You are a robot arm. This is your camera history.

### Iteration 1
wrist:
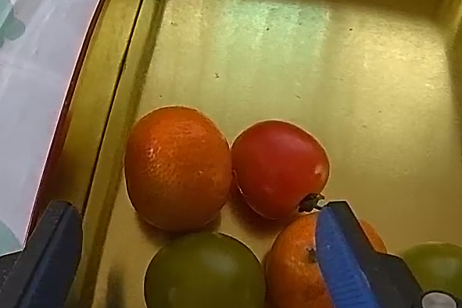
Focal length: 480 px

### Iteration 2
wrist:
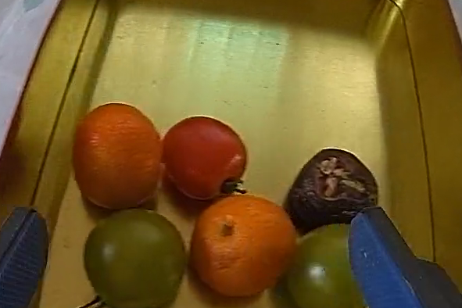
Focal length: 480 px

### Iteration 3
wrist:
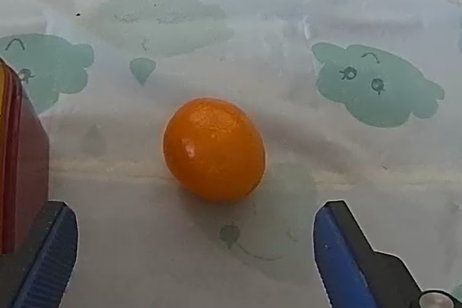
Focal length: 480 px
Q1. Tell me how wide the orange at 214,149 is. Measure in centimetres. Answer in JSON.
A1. {"value_cm": 4.0}

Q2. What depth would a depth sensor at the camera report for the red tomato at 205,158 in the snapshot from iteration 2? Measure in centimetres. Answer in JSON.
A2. {"value_cm": 18.0}

